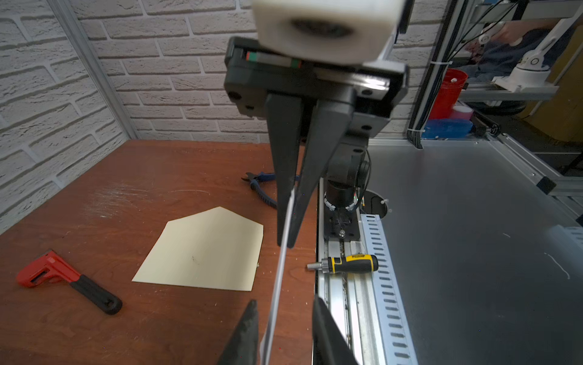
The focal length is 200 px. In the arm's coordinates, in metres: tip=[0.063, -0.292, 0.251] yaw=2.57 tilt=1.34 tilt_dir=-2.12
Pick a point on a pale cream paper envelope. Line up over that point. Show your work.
Pale cream paper envelope: pixel (205, 250)
Spot straight below the gripper: below the image
Offset right in the image ~ -0.173 m
Offset up in the image ~ 0.204 m
Image right, in the arm's axes = (cos(yaw), sin(yaw)) = (cos(2.57), sin(2.57)) = (-0.841, 0.541)
Image up, in the arm's axes = (-sin(yaw), cos(yaw)) = (-0.541, -0.841)
Move = offset right * image right + offset up * image up = -0.173 * (-0.841, 0.541) + 0.204 * (-0.541, -0.841) = (0.035, -0.265) m
Target = tip + move = (0.063, -0.292) + (0.035, -0.265) = (0.098, -0.557) m
Length of the move = sqrt(0.035**2 + (-0.265)**2) = 0.267 m
Lined up already (within 0.02 m)? 0.267 >= 0.02, so no
